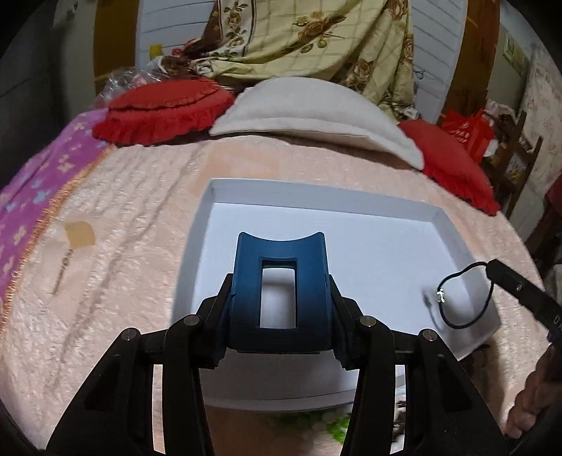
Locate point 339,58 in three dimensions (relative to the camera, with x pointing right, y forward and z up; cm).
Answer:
(23.2, 60.0, 64.7)

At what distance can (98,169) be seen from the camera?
0.27m

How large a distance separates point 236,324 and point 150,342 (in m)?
0.04

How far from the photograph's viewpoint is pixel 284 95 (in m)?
0.36

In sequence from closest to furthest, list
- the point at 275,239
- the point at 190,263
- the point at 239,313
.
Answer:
the point at 239,313
the point at 190,263
the point at 275,239

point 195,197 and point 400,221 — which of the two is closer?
point 195,197

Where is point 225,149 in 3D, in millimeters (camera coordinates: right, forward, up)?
(-82, 317, 127)

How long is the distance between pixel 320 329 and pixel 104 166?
40.6cm

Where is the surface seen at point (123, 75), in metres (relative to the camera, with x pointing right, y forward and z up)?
(-0.590, 0.504, 0.592)

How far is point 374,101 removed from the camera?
2.628ft

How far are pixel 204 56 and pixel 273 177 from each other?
80.2 cm

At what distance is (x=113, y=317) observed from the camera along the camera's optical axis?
0.13 m

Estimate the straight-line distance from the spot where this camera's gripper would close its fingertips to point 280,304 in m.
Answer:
0.05

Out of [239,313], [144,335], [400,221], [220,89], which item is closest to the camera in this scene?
[144,335]

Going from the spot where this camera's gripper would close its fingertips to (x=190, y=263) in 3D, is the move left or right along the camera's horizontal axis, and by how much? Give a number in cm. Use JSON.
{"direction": "left", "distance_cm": 7.2}

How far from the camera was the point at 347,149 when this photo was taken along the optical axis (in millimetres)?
416

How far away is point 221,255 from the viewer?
0.20m

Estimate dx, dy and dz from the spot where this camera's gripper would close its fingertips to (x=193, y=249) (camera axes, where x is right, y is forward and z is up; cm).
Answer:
(-7.2, 4.5, 1.8)

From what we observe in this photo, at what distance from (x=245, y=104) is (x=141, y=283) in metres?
0.35

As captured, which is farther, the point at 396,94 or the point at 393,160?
the point at 396,94

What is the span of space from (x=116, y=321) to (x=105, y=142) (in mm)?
429

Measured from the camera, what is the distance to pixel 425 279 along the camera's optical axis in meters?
0.21

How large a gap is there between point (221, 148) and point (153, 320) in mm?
268

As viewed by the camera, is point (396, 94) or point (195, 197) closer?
point (195, 197)

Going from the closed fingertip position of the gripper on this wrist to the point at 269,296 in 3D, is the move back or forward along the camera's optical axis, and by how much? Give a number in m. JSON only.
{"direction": "forward", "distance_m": 0.045}

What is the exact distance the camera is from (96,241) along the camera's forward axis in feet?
0.59

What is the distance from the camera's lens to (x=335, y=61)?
0.61 metres
